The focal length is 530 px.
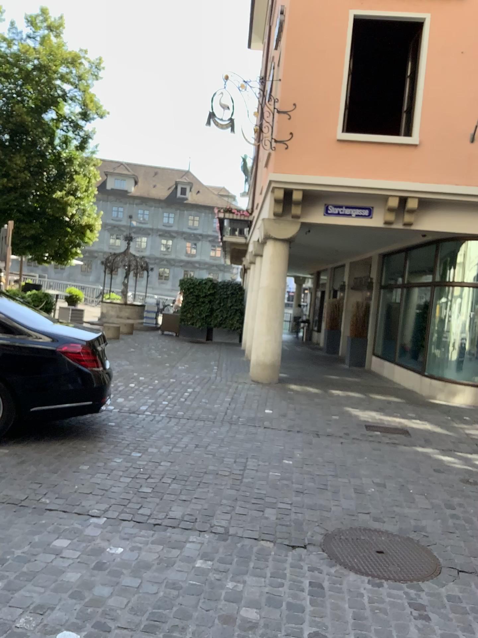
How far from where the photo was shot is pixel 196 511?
146 inches

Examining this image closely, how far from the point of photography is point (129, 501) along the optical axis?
3.79 meters

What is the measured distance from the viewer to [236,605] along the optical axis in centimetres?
261

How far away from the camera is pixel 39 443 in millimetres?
4898

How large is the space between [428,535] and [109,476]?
7.90 ft

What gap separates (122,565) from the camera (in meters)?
2.89

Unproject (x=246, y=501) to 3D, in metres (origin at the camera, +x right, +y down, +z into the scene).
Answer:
(0.05, 1.36, 3.96)

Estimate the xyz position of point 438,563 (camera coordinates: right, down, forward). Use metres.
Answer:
(1.22, 1.51, 3.28)

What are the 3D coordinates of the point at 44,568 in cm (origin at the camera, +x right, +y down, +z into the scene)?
(-102, 131, 280)

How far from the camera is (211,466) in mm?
4656

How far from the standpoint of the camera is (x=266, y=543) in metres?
3.32

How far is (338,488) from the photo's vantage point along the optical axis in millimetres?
4363

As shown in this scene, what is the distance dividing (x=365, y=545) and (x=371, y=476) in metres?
1.29

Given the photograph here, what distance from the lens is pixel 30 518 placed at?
339 centimetres
